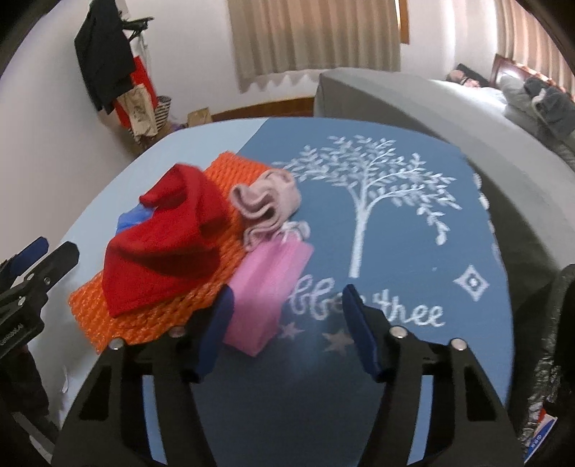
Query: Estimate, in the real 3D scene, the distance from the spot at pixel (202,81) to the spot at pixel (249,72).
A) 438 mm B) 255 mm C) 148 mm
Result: A)
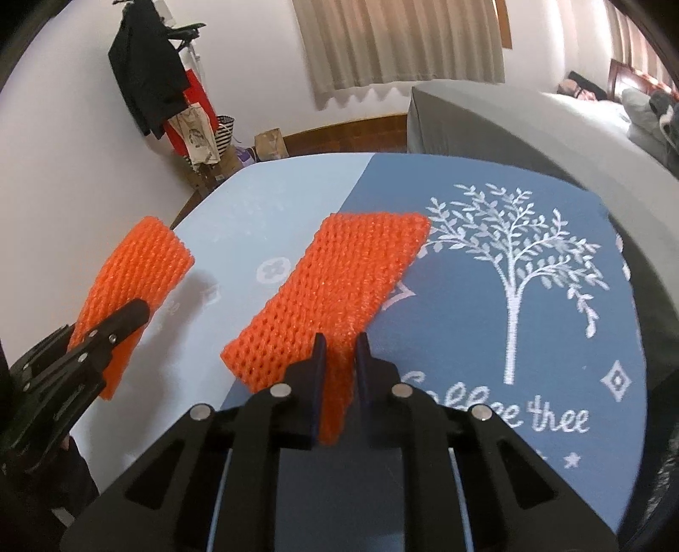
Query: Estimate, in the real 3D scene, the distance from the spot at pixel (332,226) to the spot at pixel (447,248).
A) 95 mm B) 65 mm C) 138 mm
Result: A)
